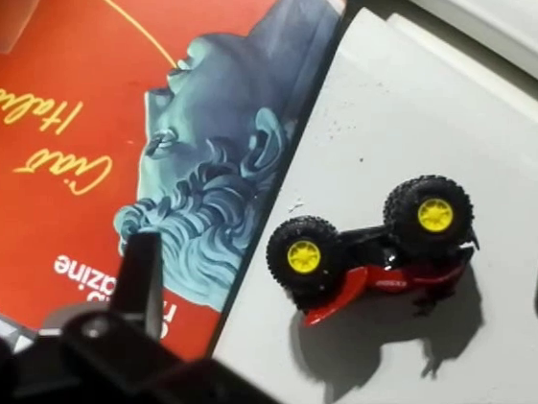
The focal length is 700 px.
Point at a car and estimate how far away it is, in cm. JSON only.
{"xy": [378, 257], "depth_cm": 28.9}
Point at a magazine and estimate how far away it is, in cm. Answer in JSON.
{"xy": [83, 62], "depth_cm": 35.7}
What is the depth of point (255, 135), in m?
0.336
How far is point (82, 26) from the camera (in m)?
0.359
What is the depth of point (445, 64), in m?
0.338
